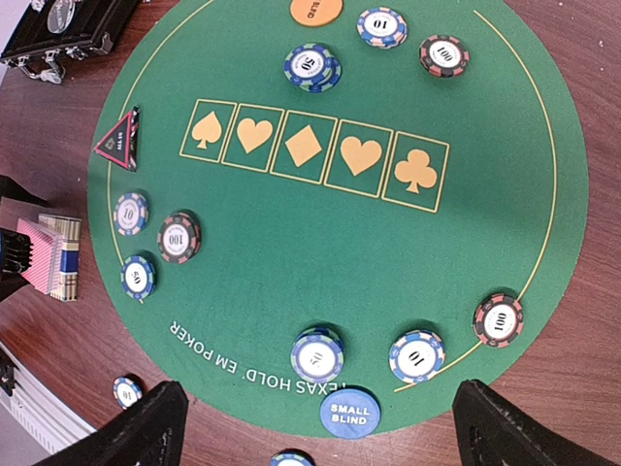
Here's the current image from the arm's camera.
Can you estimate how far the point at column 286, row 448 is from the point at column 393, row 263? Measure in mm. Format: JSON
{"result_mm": 188}
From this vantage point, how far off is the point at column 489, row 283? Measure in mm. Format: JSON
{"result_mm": 226}
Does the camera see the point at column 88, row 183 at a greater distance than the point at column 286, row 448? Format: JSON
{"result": true}
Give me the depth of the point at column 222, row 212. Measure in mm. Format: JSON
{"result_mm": 266}
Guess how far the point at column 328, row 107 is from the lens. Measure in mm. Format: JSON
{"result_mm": 254}
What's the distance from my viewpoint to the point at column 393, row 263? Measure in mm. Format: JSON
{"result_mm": 240}
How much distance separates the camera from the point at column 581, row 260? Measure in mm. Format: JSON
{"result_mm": 213}
